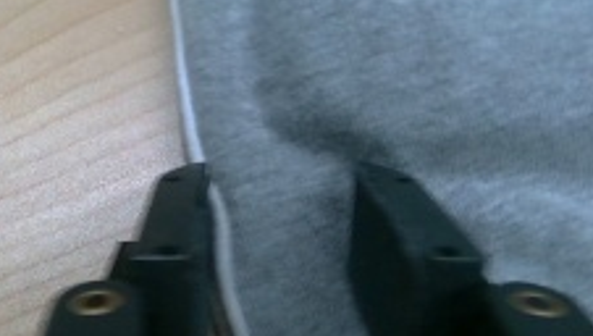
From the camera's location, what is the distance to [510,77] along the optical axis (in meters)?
0.117

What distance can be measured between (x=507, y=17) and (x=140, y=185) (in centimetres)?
8.5

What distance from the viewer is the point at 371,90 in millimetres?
111

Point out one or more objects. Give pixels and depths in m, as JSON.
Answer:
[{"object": "cloth", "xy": [523, 22], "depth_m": 0.126}]

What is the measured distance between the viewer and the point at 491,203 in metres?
0.105

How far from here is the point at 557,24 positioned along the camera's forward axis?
126mm

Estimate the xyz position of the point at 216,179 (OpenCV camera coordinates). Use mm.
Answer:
(-15, 2, 101)

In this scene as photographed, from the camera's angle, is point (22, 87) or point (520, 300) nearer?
point (520, 300)

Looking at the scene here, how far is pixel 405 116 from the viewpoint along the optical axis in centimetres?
10.9

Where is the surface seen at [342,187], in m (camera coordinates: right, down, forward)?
(0.008, 0.004, 0.105)

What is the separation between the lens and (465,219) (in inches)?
4.08

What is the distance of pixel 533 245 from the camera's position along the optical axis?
0.103 m

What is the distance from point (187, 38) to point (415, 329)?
0.077 metres

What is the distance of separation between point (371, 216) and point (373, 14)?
0.049m

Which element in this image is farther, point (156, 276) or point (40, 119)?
point (40, 119)

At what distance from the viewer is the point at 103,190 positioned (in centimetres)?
11.6

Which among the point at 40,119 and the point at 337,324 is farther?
the point at 40,119

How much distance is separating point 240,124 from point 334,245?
2.9 centimetres
